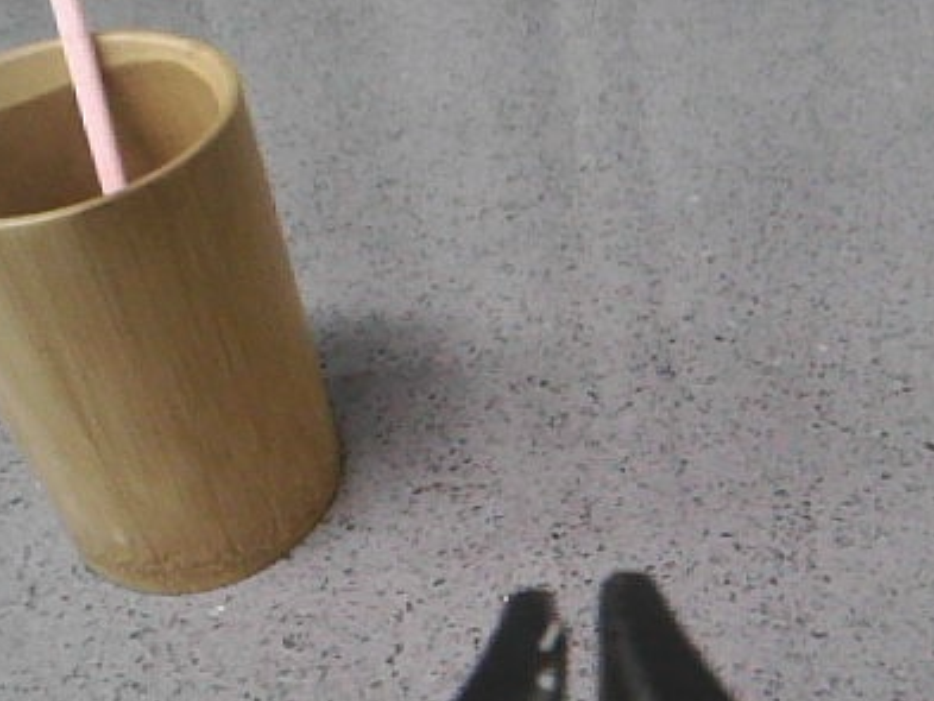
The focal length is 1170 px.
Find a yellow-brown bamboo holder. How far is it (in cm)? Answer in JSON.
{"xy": [129, 324], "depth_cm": 25.7}
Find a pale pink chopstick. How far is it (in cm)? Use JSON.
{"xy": [74, 32], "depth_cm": 28.3}
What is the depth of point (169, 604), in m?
0.320
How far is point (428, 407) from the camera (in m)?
0.372
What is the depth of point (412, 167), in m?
0.475
